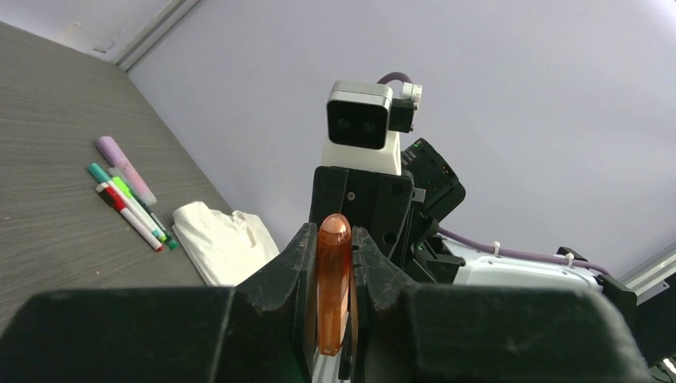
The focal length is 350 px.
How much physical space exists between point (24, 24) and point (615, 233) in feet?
3.623

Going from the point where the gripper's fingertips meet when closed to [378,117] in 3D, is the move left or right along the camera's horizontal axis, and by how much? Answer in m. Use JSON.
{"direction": "right", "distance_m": 0.029}

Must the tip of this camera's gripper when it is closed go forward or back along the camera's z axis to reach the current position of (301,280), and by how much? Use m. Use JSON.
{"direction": "back", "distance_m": 0.062}

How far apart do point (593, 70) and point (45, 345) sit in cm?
84.3

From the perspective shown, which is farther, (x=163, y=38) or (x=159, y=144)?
(x=163, y=38)

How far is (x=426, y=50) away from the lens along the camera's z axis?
2.246 feet

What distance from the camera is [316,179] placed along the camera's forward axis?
22.9 centimetres

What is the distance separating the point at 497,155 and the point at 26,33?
0.831 m

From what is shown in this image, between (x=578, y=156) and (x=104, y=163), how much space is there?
0.820m

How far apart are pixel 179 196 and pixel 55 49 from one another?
0.312 m

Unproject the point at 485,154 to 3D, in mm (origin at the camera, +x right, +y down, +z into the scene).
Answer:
(295, -79, 688)

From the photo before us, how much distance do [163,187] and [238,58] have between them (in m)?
0.332

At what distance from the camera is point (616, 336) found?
31 millimetres

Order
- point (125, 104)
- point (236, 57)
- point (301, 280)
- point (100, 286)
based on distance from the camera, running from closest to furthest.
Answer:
1. point (301, 280)
2. point (100, 286)
3. point (125, 104)
4. point (236, 57)

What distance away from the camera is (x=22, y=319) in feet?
0.107

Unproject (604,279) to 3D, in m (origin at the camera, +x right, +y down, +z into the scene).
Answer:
(0.291, 0.094, 0.371)

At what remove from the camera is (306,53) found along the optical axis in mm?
712

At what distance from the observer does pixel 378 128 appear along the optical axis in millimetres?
233

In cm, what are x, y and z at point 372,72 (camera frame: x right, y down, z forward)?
(7.1, -24.7, 70.0)

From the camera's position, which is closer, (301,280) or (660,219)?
(301,280)

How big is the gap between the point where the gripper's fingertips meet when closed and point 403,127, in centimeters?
11.9

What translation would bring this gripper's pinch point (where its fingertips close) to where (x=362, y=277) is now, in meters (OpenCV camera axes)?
(0.009, 0.004, -0.061)

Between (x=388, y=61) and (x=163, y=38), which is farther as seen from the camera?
(x=163, y=38)

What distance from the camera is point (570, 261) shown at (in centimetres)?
39.5

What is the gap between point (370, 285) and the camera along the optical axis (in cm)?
8.3

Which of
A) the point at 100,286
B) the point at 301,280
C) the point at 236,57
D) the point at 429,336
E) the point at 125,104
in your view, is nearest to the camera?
the point at 429,336

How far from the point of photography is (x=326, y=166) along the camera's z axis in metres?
0.252
